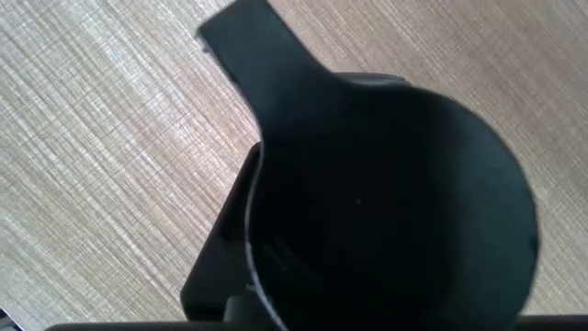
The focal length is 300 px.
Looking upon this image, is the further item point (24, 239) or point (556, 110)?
point (556, 110)

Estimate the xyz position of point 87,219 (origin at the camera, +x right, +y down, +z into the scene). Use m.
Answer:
(-0.102, 0.028, 0.150)

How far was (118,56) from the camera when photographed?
15.7 cm

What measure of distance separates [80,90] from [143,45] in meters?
0.039

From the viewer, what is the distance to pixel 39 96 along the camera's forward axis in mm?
151

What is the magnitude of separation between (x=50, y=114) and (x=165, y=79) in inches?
2.32

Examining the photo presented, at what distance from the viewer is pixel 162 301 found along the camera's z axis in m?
0.151

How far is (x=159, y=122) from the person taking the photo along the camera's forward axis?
15.7 cm

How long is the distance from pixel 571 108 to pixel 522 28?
0.059 m

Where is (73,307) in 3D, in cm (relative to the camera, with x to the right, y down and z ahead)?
(-10.7, 7.0, 14.6)

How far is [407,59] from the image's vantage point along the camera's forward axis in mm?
178

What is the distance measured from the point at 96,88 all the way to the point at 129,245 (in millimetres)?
82

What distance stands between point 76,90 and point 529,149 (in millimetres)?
259

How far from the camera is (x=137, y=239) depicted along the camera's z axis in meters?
0.152

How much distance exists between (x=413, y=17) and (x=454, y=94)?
52 millimetres

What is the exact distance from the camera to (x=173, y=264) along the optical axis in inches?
6.04

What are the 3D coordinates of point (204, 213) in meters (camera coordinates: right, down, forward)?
(-0.046, 0.026, 0.157)

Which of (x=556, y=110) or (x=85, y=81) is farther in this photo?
(x=556, y=110)

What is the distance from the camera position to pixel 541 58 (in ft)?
0.622

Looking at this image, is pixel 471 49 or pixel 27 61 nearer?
pixel 27 61

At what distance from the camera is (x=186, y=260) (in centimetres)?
15.4
